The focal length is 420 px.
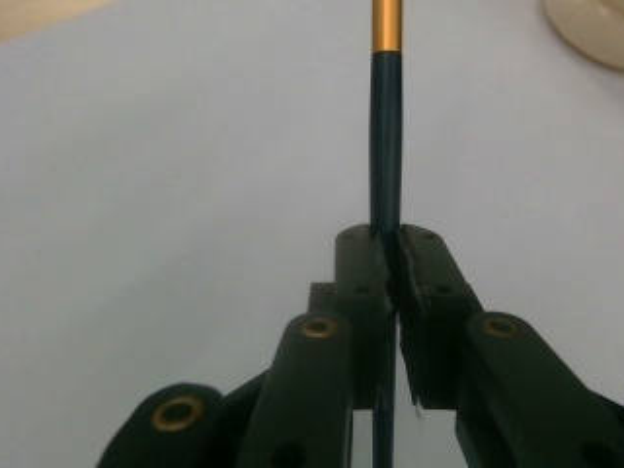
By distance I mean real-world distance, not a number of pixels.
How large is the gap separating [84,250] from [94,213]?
1.7 cm

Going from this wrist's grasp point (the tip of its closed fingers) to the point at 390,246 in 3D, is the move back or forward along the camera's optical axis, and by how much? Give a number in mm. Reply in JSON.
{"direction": "back", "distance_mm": 17}

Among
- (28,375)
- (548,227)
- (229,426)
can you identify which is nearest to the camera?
(229,426)

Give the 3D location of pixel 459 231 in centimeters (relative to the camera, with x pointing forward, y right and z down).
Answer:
(19.5, 7.0, -0.1)

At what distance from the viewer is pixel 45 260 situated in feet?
0.57

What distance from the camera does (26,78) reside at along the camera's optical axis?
21.4cm

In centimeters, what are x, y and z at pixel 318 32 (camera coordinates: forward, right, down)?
(24.7, 0.4, -11.8)

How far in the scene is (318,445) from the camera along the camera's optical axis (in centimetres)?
5.0

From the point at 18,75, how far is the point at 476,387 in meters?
0.24

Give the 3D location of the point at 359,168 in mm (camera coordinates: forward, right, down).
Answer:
(207, 24, -32)

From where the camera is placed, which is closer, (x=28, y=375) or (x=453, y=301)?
(x=453, y=301)

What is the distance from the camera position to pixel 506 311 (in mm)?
179

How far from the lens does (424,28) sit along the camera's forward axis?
257 mm

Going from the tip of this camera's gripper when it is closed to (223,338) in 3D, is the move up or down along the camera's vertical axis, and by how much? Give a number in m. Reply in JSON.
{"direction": "down", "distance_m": 0.033}

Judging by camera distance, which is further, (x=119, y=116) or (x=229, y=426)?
(x=119, y=116)

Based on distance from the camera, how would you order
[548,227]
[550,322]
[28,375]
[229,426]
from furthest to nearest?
[548,227], [550,322], [28,375], [229,426]

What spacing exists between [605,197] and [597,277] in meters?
0.05

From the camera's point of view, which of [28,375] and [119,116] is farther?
[119,116]

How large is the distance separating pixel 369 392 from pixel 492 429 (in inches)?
0.86

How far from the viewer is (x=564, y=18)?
25.1 centimetres

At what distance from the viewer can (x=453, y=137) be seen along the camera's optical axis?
22.0cm

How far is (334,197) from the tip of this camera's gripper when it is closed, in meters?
0.09

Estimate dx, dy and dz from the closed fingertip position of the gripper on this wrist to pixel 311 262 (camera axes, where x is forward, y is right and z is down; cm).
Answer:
(7.1, -1.9, 0.5)

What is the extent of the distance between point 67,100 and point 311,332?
20.0 cm

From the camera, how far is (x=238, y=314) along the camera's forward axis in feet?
0.56

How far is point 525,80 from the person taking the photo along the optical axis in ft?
0.80

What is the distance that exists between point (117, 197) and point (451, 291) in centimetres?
15.9
